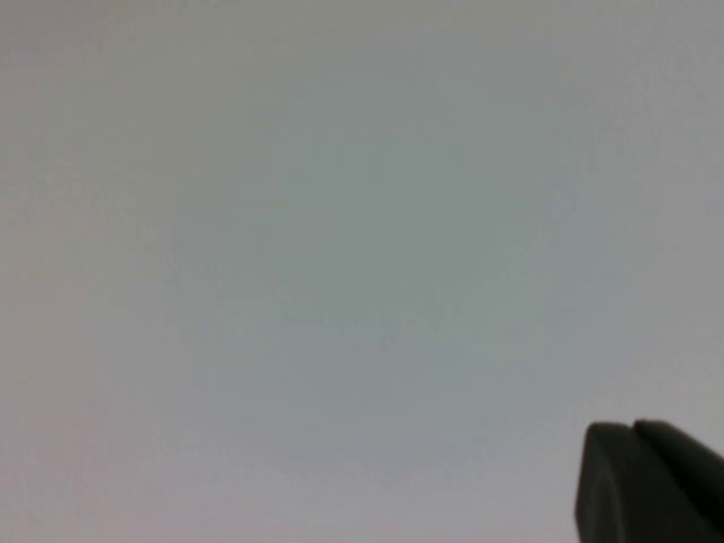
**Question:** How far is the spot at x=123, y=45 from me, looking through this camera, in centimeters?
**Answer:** It's 42.5 centimeters away.

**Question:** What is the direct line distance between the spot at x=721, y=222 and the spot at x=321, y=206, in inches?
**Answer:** About 9.5 inches, straight-line.

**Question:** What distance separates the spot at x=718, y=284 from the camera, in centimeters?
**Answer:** It's about 41.8 centimeters away.

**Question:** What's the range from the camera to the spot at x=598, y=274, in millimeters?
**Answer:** About 423 millimeters.

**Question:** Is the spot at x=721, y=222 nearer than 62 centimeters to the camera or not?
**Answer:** Yes.

